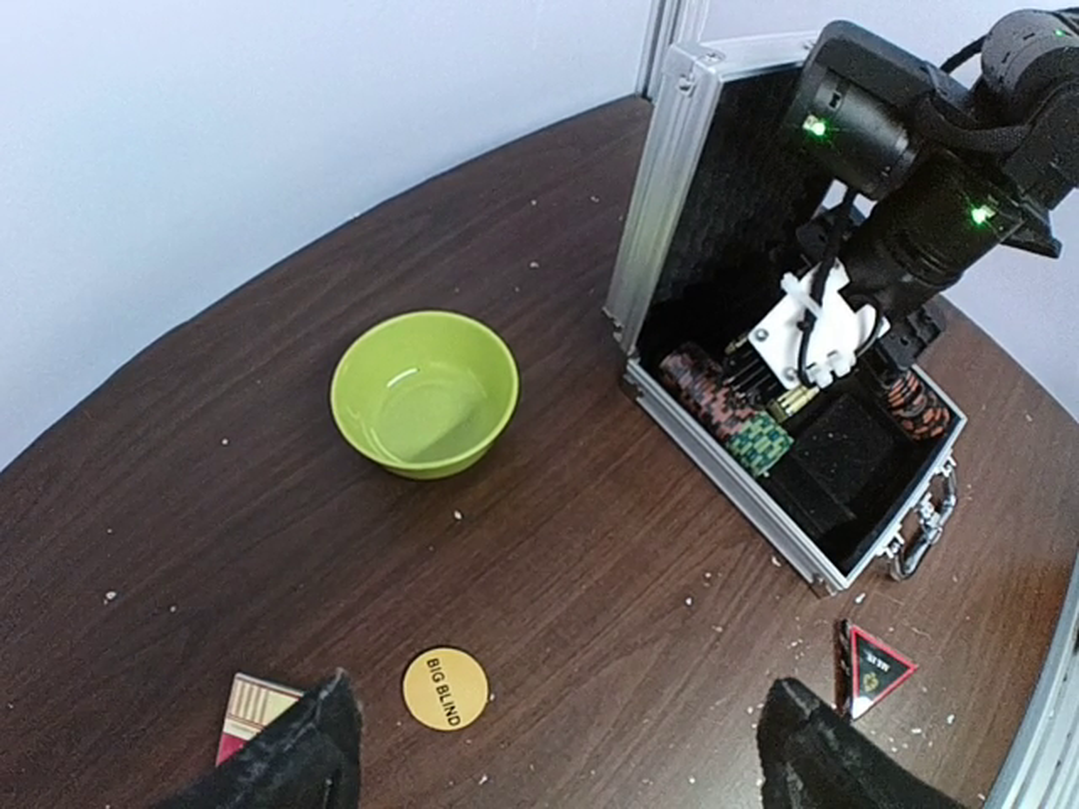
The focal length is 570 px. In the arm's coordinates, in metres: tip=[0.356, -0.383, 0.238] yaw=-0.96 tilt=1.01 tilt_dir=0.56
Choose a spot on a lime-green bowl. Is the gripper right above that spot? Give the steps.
Lime-green bowl: pixel (425, 386)
Going straight down, the gripper lands at: (525, 740)
Error right in the picture ≈ -0.075 m
Error up in the picture ≈ 0.220 m
Picture right, in the arm's axes = (cos(yaw), sin(yaw)) = (cos(-0.96), sin(-0.96)) = (0.574, -0.819)
Picture up, in the arm's axes = (-sin(yaw), cos(yaw)) = (0.819, 0.574)
Move = error right * picture right + error up * picture up = -0.075 * (0.574, -0.819) + 0.220 * (0.819, 0.574) = (0.137, 0.188) m
Goal = tip + move = (0.356, -0.383) + (0.137, 0.188) = (0.493, -0.195) m
Distance to move = sqrt(0.137^2 + 0.188^2) = 0.233 m
Lined up (within 0.02 m)? 0.233 >= 0.02, so no
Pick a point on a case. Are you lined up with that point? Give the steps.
Case: pixel (720, 198)
Going straight down, the gripper lands at: (525, 740)
Error right in the picture ≈ 0.100 m
Error up in the picture ≈ 0.274 m
Picture right, in the arm's axes = (cos(yaw), sin(yaw)) = (cos(-0.96), sin(-0.96)) = (0.574, -0.819)
Picture up, in the arm's axes = (-sin(yaw), cos(yaw)) = (0.819, 0.574)
Move = error right * picture right + error up * picture up = 0.100 * (0.574, -0.819) + 0.274 * (0.819, 0.574) = (0.282, 0.075) m
Goal = tip + move = (0.356, -0.383) + (0.282, 0.075) = (0.638, -0.308) m
Distance to move = sqrt(0.282^2 + 0.075^2) = 0.292 m
Lined up (within 0.02 m)? 0.292 >= 0.02, so no
